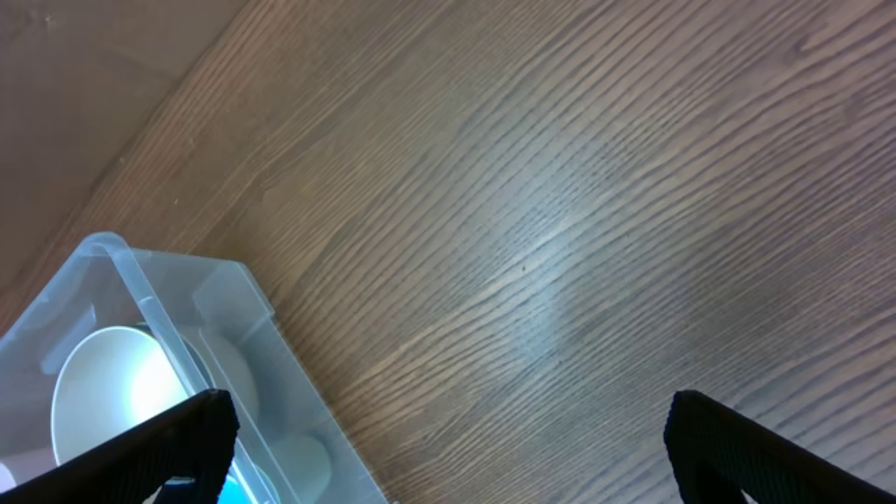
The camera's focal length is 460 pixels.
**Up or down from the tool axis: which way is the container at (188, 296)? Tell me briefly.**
Move down.

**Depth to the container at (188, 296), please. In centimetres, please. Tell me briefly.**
Its depth is about 37.5 cm.

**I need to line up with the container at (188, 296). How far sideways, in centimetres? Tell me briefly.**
Estimate: 21.4 cm left.

